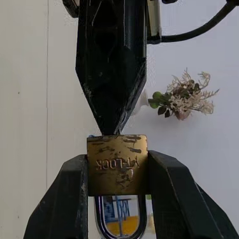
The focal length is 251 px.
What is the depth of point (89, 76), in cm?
9.8
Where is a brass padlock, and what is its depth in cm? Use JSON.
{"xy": [117, 164], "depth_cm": 9.6}
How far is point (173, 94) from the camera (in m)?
0.656
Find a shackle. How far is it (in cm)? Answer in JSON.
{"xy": [120, 222], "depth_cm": 52.5}
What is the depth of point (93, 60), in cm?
9.7
